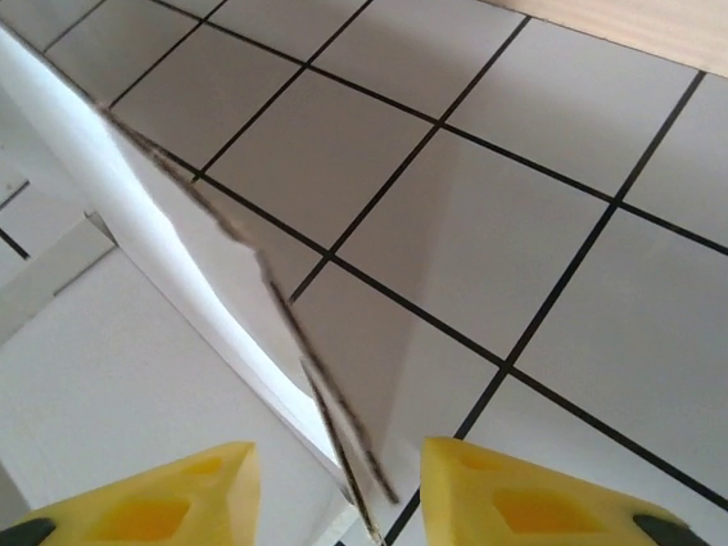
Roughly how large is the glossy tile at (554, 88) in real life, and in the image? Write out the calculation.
Actual span ≈ 9.4 cm
Endpoints: (495, 62), (654, 133)
Span in the image = √((654 - 495)² + (133 - 62)²) = 174 px
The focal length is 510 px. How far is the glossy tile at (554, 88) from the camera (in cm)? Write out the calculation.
Depth = focal length · actual span / span in the image = 510 · 9.4 / 174 = 27.6 cm
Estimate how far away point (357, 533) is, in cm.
20.0
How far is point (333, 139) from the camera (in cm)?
29.3
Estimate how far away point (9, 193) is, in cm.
32.3
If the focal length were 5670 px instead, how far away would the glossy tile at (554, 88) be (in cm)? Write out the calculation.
Depth = focal length · actual span / span in the image = 5670 · 9.4 / 174 = 306.3 cm
